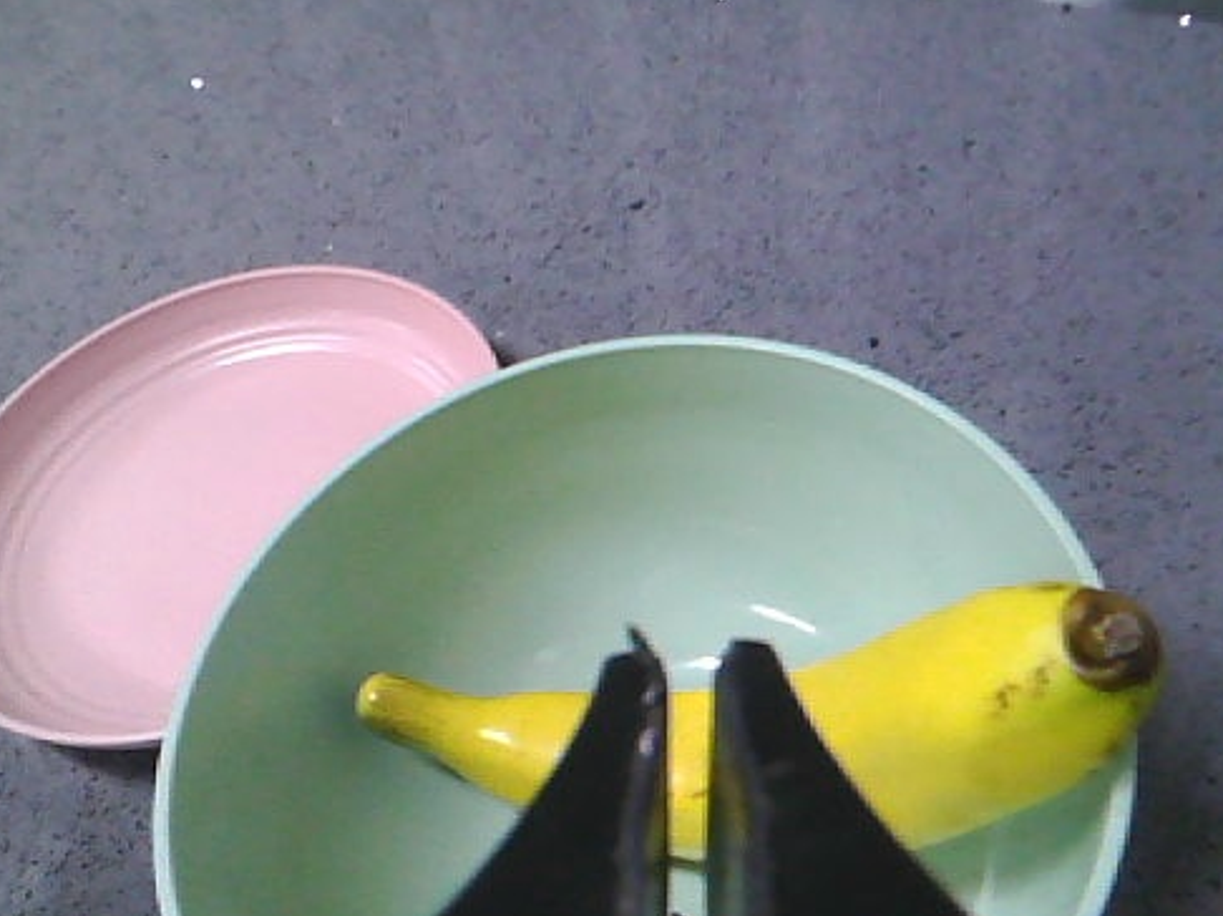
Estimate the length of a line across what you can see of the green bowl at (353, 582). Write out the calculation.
True span ≈ 18.7 cm
Opposite edges: (157, 832), (931, 401)
Span in the image = sqrt((931 - 157)^2 + (832 - 401)^2) = 886 px
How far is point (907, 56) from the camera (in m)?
0.57
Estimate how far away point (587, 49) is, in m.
0.61
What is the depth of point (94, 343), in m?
0.46
